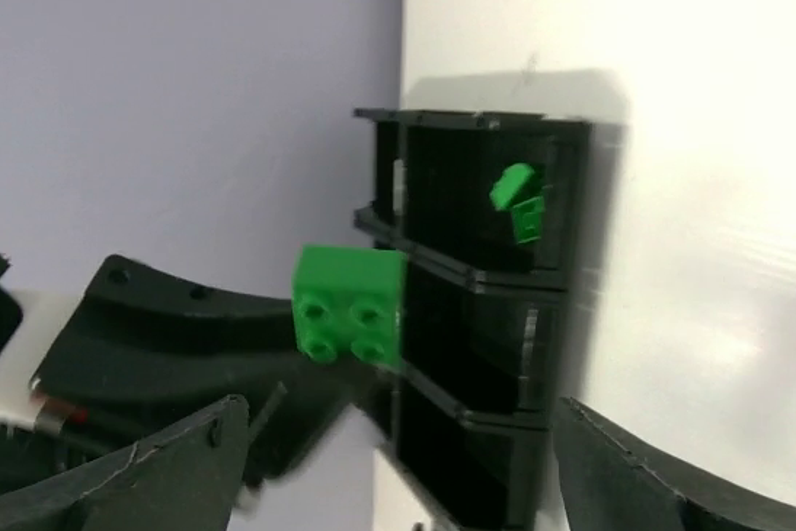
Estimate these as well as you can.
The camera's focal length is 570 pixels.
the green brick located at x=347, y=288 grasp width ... 3.2 centimetres.
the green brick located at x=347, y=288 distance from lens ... 16.6 centimetres.
